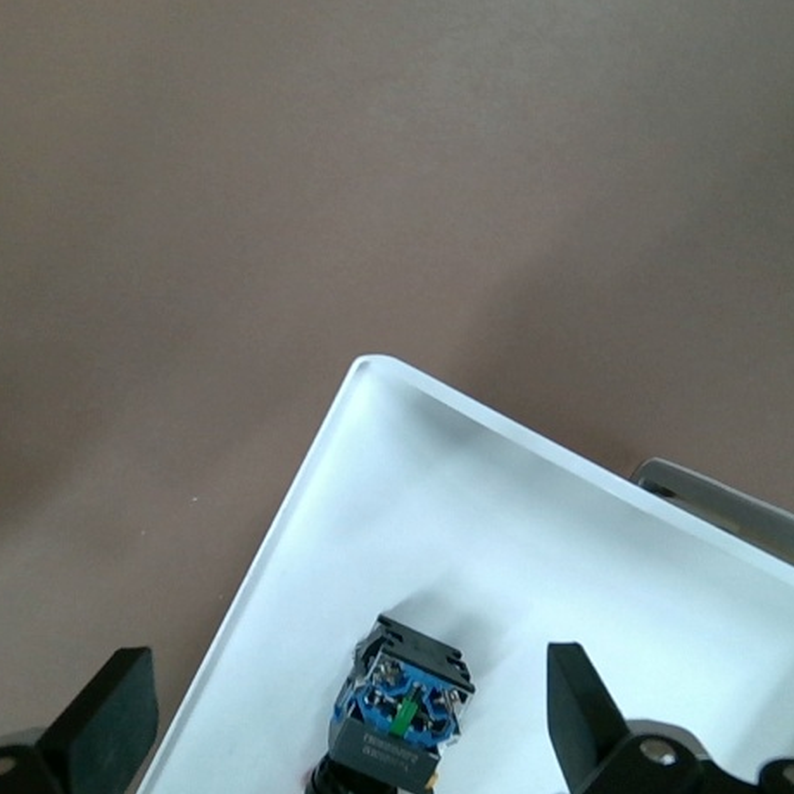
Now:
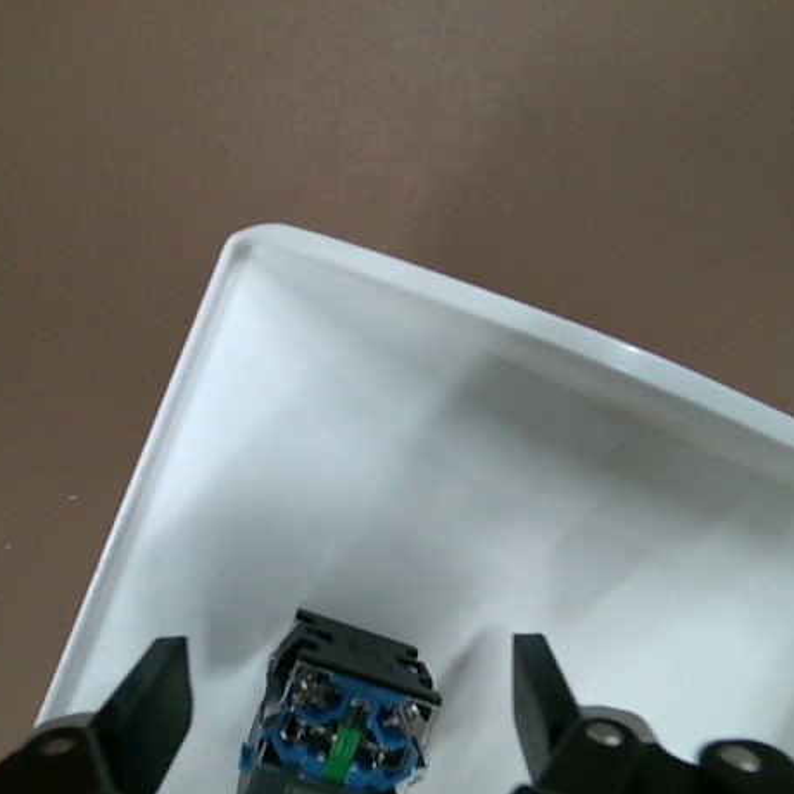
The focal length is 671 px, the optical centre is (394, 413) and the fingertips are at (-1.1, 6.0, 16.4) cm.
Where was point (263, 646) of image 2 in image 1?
[350, 635]
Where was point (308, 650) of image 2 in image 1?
[387, 645]
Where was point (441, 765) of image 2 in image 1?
[470, 734]
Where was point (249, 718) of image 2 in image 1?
[338, 685]
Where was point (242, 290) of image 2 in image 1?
[360, 390]
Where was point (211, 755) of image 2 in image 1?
[310, 707]
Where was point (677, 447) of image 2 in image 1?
[686, 539]
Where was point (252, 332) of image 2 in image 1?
[365, 421]
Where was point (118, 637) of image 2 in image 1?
[252, 622]
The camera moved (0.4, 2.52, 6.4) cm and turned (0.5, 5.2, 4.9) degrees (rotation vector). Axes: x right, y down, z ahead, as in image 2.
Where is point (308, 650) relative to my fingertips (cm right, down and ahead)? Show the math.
In image 1: (387, 645)
Lens distortion: small
Corrected for the turn = (387, 645) rotated by (-0.5, -5.2, -4.9) degrees = (346, 655)
Parallax in x = 346 − 308 = 38 px
Pixels from centre = 346 − 394 = -48 px
Depth = (focal length × move right − pixels from centre × move ahead) ÷ parallax = (671 × 0.4 − (-48) × 6.4) ÷ 38 = (268.4 − (-307.2)) ÷ 38 = 575.6 ÷ 38 = 15.1 cm
Right of the camera = (x − centre x) × depth ÷ focal length = (308 − 394) × 15.1 ÷ 671 = -1.9 cm
Down from the camera = (y − centre y) × depth ÷ focal length = (650 − 413) × 15.1 ÷ 671 = 5.3 cm
Offset = (right, down, depth) − fingertips = (-1.9, 5.3, 15.1) − (-1.1, 6.0, 16.4) = (-0.8, -0.7, -1.3) cm
Between the fingers? yes
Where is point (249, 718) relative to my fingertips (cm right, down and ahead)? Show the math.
In image 1: (338, 685)
Lens distortion: small
Corrected for the turn = (338, 685) rotated by (-0.5, -5.2, -4.9) degrees = (300, 701)
Parallax in x = 300 − 249 = 51 px
Pixels from centre = 300 − 394 = -94 px
Depth = (focal length × move right − pixels from centre × move ahead) ÷ parallax = (671 × 0.4 − (-94) × 6.4) ÷ 51 = (268.4 − (-601.6)) ÷ 51 = 870 ÷ 51 = 17.1 cm
Right of the camera = (x − centre x) × depth ÷ focal length = (249 − 394) × 17.1 ÷ 671 = -3.7 cm
Down from the camera = (y − centre y) × depth ÷ focal length = (718 − 413) × 17.1 ÷ 671 = 7.8 cm
Offset = (right, down, depth) − fingertips = (-3.7, 7.8, 17.1) − (-1.1, 6.0, 16.4) = (-2.6, 1.8, 0.7) cm
Between the fingers? no
